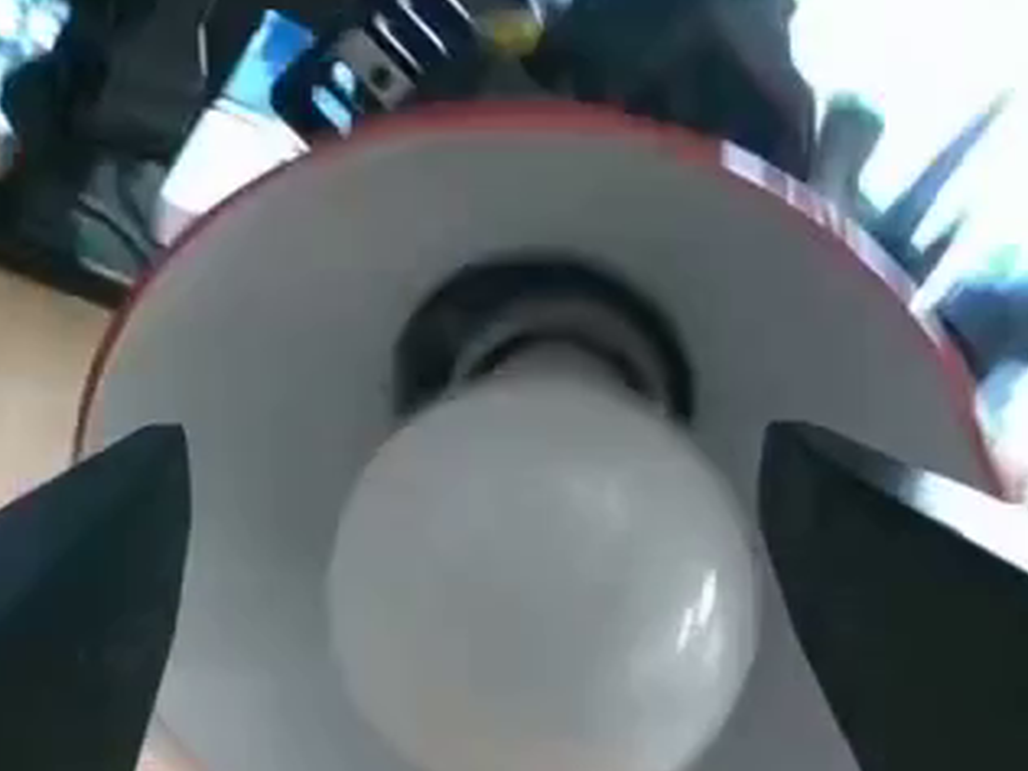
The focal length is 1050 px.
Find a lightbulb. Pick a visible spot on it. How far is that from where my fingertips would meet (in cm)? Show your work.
Where the fingertips would meet: at (480, 465), depth ≈ 10.9 cm
Lightbulb: at (541, 570), depth ≈ 13.0 cm
Ahead = object depth - fingertip depth = 13.0 - 10.9 = 2.1 cm
Right of the fingertips ≈ 1.0 cm
Down from the fingertips ≈ 1.7 cm
Straight-line distance = sqrt(ahead^2 + right^2 + down^2) = sqrt(2.1^2 + 1.0^2 + 1.7^2) = 2.9 cm
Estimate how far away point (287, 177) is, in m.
0.129
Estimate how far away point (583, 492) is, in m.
0.132
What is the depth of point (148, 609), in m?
0.092
